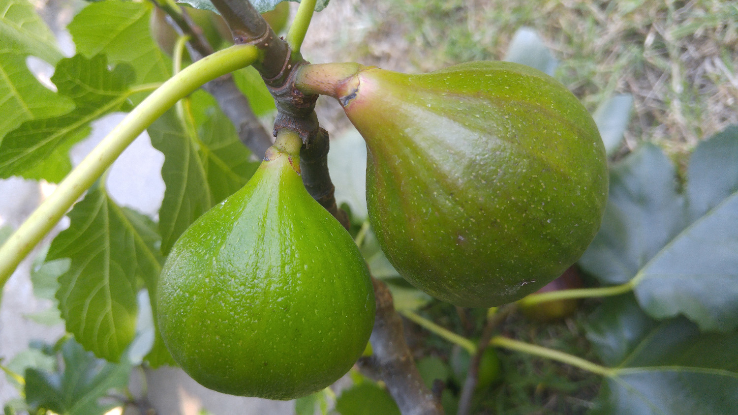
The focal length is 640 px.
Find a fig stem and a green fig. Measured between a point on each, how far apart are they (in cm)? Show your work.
Fig stem: at (551, 354), depth ≈ 25.8 cm
Green fig: at (473, 175), depth ≈ 14.4 cm
Offset in the image plane ≈ 8.3 cm
Depth offset = 25.8 - 14.4 = 11.4 cm
Straight-line distance = sqrt(offset in the image plane^2 + depth offset^2) = sqrt(8.3^2 + 11.4^2) = 14.1 cm
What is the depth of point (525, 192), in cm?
14.4
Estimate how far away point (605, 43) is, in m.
0.314
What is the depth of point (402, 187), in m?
0.151
